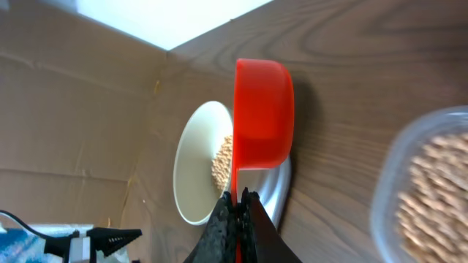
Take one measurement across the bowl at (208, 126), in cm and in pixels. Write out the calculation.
Real size ≈ 16.8 cm
Edges: (189, 223), (211, 101)
Size in the image = √((211 − 189)² + (223 − 101)²) = 124 px
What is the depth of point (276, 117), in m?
0.10
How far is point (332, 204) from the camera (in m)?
0.26
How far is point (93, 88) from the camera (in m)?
0.92
